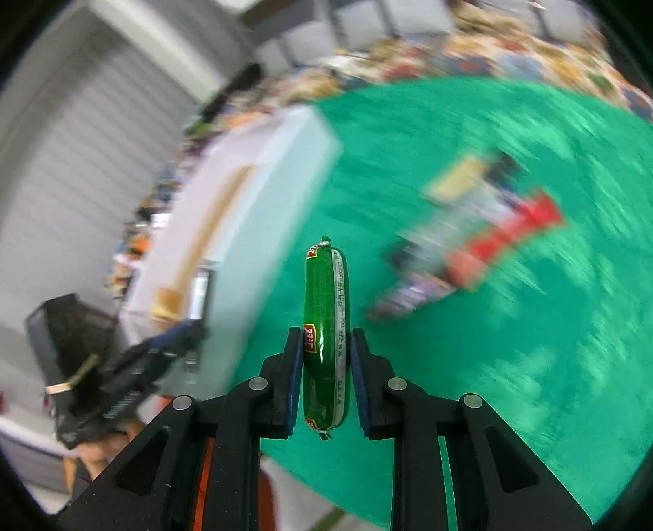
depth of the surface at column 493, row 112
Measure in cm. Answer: 27.9 centimetres.
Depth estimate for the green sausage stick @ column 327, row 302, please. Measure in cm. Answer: 12.0 centimetres.
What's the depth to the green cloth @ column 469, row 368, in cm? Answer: 19.0 centimetres.
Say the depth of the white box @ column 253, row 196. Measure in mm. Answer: 319 millimetres.
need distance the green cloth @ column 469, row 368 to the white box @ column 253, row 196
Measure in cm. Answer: 32.1 centimetres.
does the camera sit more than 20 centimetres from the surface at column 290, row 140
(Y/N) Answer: Y.
